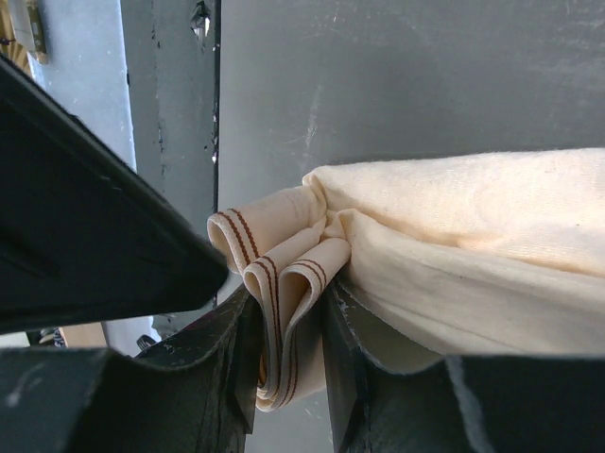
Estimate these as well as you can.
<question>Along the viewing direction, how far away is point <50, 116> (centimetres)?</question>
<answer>6.3 cm.</answer>
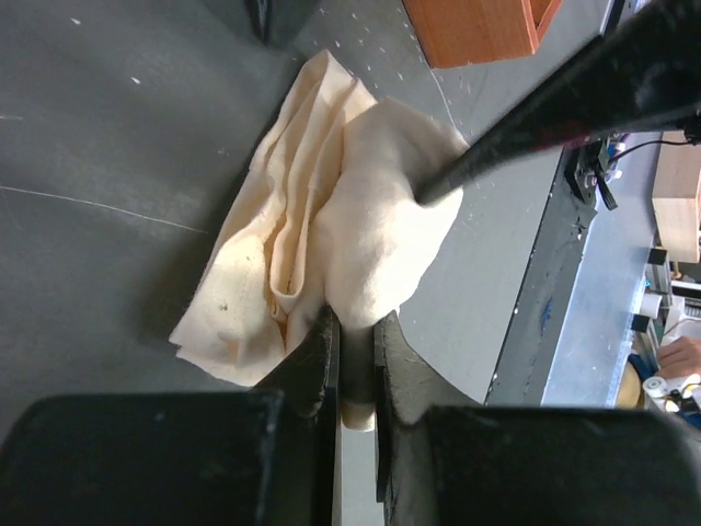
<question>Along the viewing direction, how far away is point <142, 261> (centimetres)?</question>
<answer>11.8 cm.</answer>
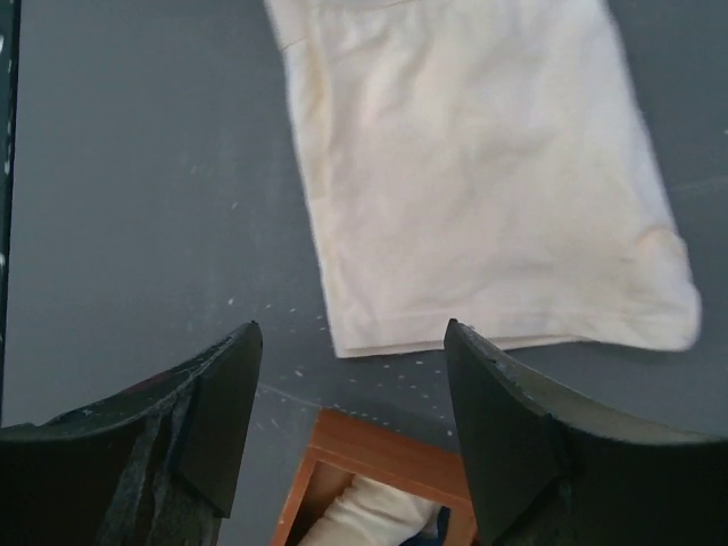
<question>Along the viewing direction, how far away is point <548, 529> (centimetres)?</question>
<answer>7.3 cm.</answer>
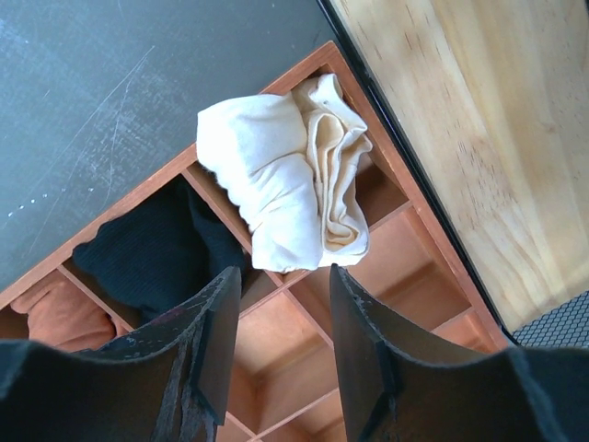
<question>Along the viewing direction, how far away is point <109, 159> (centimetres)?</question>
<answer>21.2 cm.</answer>
